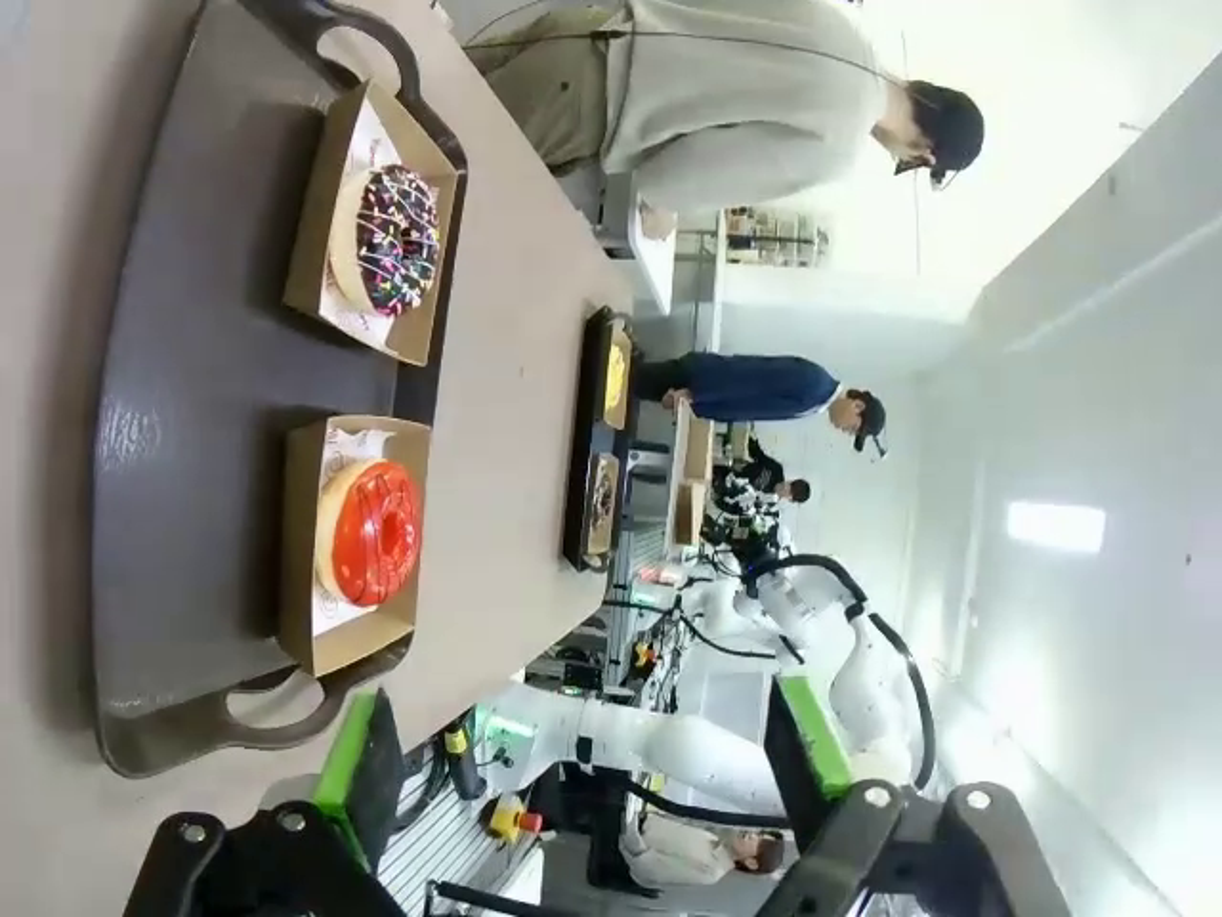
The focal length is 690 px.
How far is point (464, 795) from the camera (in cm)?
97.0
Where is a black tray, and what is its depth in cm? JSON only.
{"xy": [214, 367], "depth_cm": 29.8}
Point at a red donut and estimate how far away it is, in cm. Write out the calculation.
Position in the image: (367, 543)
Edges: (362, 606), (373, 461)
Apparent size = sqrt((373 - 362)**2 + (606 - 461)**2) = 145 px
Actual size ~ 8.9 cm
Distance = focal length * actual size / apparent size = 690 * 8.9 / 145 = 42.4 cm
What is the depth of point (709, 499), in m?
2.870
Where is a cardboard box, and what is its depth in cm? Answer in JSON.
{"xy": [346, 148], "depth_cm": 32.5}
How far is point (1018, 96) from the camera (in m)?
2.910
